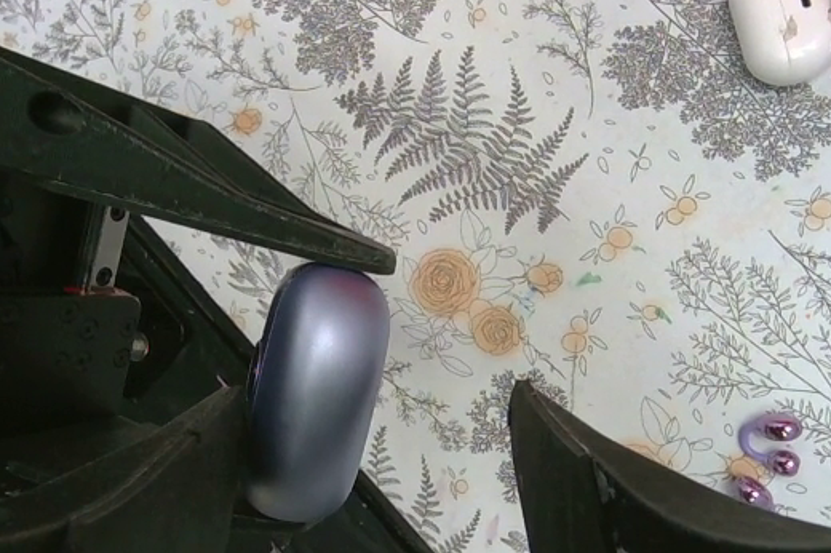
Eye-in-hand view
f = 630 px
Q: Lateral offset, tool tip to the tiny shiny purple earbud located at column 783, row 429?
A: 7.5 inches right.
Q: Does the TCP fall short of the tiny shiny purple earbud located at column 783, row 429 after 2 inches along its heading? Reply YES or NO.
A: YES.
